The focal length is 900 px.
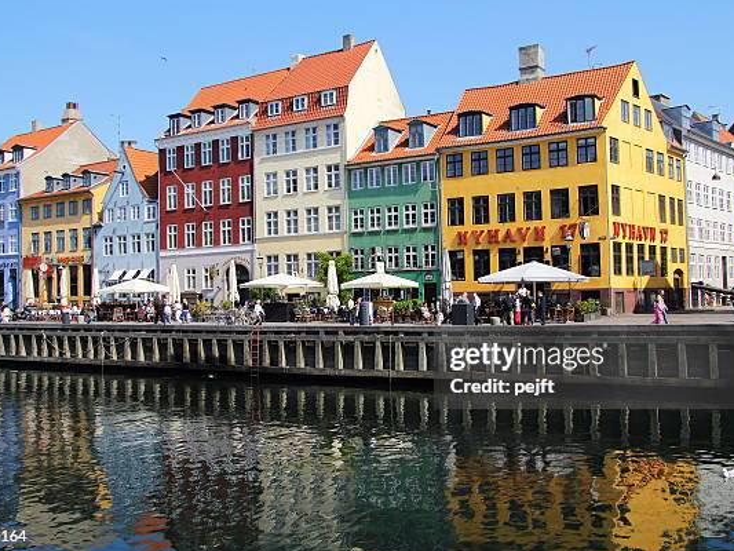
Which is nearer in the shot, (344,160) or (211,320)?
(211,320)

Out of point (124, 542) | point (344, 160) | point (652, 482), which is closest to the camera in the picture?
point (124, 542)

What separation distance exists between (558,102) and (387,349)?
2519 centimetres

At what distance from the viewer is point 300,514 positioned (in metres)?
18.4

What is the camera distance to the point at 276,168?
66.2 m

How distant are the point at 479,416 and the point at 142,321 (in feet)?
96.8

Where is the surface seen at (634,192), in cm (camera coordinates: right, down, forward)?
(1646, -514, 5547)

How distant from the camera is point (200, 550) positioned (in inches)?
636

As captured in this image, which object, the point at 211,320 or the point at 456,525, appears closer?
the point at 456,525

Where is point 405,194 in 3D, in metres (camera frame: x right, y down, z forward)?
(2.57, -5.37, 59.86)

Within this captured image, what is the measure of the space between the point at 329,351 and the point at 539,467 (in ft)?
60.9

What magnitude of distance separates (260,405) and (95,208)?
48.2 meters

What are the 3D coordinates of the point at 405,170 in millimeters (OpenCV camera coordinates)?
(2569, -7026, 59862)

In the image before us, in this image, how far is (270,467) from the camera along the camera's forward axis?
22.7 metres

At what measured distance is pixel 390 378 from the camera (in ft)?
122

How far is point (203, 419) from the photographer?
3114 centimetres

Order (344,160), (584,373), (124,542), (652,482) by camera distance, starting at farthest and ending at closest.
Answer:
(344,160) → (584,373) → (652,482) → (124,542)

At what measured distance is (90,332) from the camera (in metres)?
49.1

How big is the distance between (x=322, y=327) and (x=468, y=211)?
800 inches

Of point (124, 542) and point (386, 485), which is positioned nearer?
point (124, 542)

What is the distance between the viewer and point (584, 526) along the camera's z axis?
55.9ft

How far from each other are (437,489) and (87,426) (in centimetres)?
1514

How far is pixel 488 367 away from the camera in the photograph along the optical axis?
115ft
